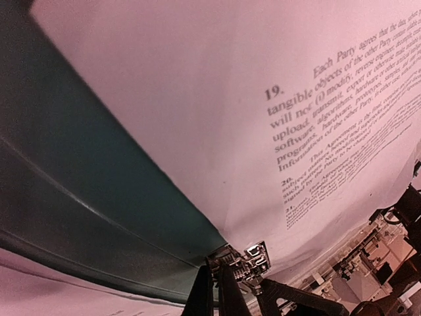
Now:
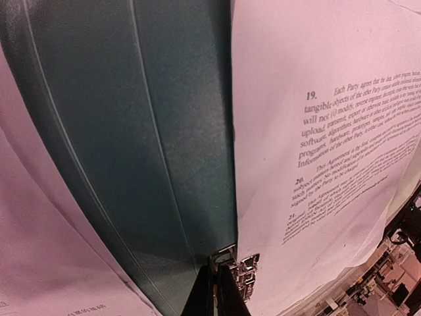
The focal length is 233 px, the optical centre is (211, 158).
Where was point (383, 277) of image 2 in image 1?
[368, 254]
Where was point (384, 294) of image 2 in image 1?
[368, 271]
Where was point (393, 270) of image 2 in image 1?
[378, 248]
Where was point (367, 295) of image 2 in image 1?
[351, 270]
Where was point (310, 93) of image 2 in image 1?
moved
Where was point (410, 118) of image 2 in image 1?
out of view
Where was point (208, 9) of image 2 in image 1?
out of view
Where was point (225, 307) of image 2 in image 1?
on the gripper
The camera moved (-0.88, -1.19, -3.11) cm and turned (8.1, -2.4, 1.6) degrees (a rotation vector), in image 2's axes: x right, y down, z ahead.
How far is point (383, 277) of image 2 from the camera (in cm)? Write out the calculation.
Match in image 1: (368, 254)
Lens distortion: too large to triangulate
Estimated depth ≈ 239.9 cm
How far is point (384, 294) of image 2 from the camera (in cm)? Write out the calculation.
Match in image 1: (368, 271)
Lens distortion: too large to triangulate
Estimated depth ≈ 217.4 cm
